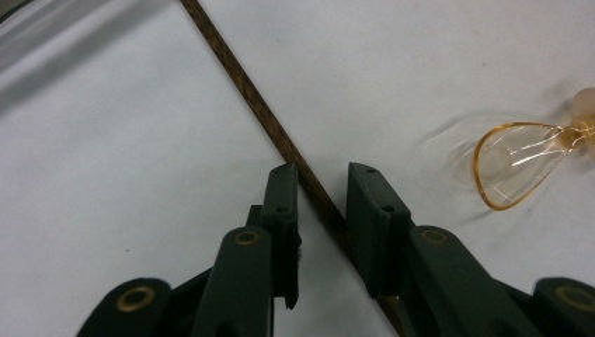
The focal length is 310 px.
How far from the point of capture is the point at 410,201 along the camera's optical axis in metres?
0.11

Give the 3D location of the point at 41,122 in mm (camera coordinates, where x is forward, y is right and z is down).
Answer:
(109, -93, -17)

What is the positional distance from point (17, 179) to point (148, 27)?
73 mm

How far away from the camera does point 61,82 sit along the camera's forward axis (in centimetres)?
10.9

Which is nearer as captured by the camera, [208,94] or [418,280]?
[418,280]

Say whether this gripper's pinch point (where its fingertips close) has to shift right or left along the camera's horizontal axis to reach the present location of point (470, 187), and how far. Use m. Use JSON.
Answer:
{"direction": "right", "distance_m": 0.055}

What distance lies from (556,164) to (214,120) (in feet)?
0.42

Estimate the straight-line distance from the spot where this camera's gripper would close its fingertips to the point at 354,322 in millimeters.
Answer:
52

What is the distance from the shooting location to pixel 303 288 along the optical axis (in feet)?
0.37

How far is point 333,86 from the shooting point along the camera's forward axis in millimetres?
111

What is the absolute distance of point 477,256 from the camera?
0.11 metres

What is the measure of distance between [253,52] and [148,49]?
38mm

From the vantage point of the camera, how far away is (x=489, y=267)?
0.375ft

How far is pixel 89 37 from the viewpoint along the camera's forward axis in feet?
0.36

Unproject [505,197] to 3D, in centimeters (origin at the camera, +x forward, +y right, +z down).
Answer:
(11.3, 7.8, 1.1)

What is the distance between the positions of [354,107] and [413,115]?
2.2 centimetres

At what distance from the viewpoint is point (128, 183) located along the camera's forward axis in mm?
111

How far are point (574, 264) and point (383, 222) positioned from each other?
9.8 centimetres

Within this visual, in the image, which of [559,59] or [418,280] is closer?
[418,280]

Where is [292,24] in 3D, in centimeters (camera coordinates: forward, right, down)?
(11.0, -0.2, -5.2)

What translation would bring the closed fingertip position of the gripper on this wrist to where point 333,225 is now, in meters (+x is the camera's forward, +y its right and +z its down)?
(-0.001, 0.004, 0.013)

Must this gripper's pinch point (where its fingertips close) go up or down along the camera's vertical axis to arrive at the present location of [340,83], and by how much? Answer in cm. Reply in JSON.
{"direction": "up", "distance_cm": 3.9}

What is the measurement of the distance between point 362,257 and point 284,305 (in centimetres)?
5.0

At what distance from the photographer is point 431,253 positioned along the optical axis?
6.2cm

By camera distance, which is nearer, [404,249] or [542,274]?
[404,249]
